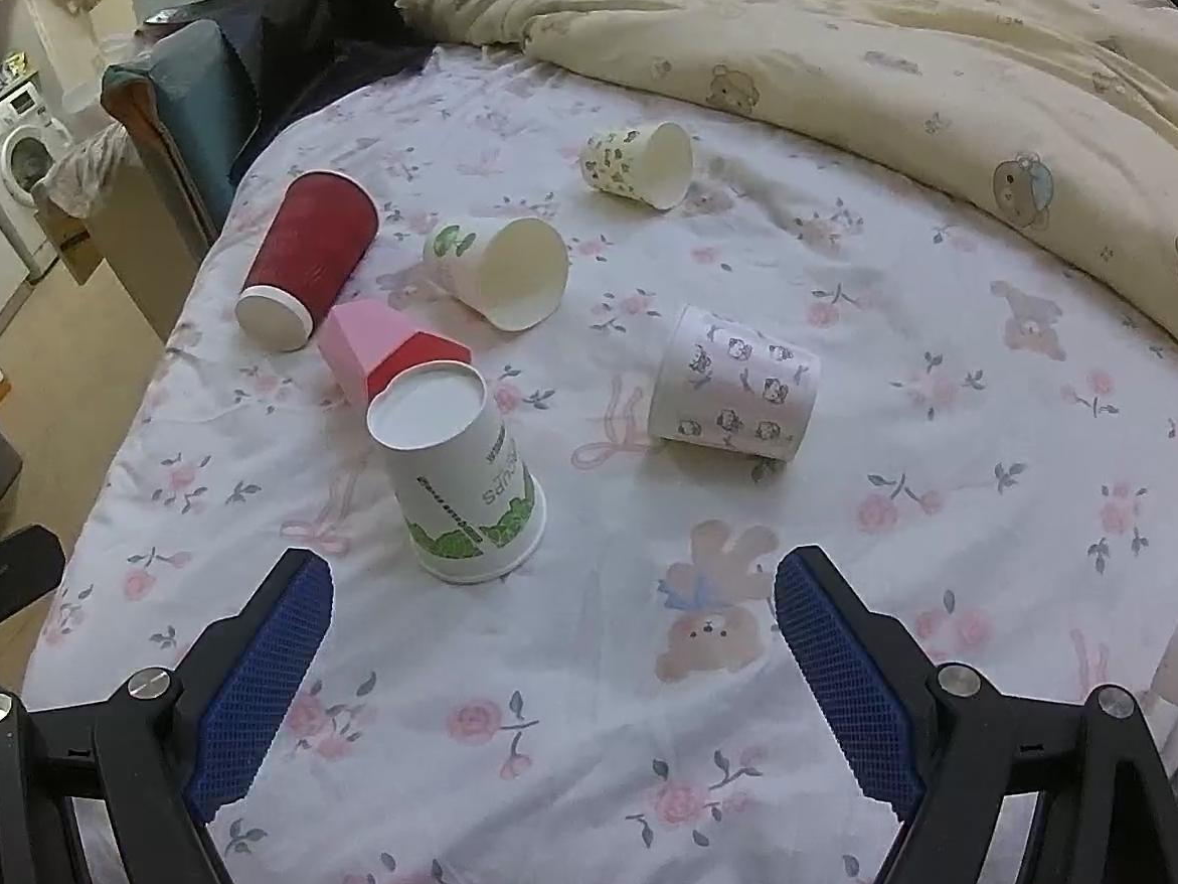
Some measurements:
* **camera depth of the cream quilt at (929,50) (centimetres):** 44.7
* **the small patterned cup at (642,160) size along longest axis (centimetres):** 9.0
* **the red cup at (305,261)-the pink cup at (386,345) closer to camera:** pink cup
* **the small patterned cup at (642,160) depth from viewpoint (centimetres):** 43.5
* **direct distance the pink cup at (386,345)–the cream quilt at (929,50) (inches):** 21.8
